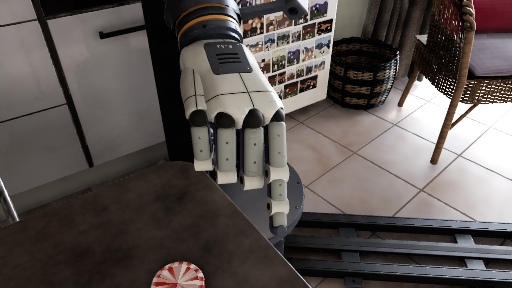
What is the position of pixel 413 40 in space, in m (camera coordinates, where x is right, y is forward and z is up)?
(0.875, 2.204, 0.575)

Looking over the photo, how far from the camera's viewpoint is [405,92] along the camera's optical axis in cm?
205.5

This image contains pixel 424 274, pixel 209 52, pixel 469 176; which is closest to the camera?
pixel 209 52

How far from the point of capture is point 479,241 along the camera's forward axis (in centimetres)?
142.0

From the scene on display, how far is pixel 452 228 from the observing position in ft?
4.649

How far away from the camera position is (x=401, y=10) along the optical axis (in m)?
2.117

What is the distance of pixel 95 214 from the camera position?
567 mm

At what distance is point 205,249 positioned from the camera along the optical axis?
1.699 ft

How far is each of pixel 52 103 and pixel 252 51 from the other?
79.6 centimetres

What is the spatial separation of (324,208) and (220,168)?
1.297m

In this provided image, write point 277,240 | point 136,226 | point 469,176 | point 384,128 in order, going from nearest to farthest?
point 136,226 → point 277,240 → point 469,176 → point 384,128

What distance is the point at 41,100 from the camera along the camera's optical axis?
131.4cm

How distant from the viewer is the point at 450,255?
1.341 meters

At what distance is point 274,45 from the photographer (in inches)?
68.17

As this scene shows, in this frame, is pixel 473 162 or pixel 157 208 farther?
pixel 473 162

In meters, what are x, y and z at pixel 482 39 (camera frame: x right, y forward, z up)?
(0.939, 1.645, 0.433)

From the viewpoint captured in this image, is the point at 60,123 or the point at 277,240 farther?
the point at 60,123

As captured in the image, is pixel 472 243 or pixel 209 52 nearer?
pixel 209 52

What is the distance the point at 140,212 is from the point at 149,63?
1.003 m

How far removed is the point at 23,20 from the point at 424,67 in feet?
5.068

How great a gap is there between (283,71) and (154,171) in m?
1.293

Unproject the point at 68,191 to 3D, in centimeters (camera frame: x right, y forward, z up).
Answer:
(-75.8, 160.4, -19.2)

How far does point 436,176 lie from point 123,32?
136.9 cm
